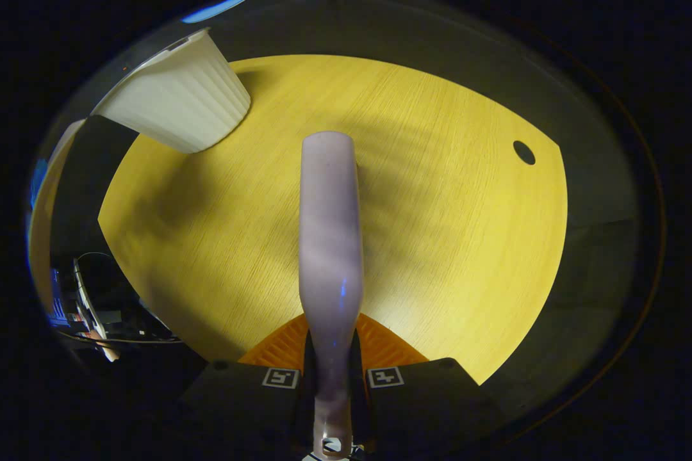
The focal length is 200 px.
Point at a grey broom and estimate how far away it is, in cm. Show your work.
Pixel: (330, 243)
Edges: (299, 296), (362, 296)
Size in the image = 362 - 299 = 63 px
True size ≈ 3.0 cm
Depth = focal length · true size / size in the image = 200 · 3.0 / 63 = 9.5 cm
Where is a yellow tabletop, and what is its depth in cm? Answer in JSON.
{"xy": [441, 223], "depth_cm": 16.9}
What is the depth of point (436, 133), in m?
0.171
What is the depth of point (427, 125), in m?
0.172
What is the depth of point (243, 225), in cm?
19.3
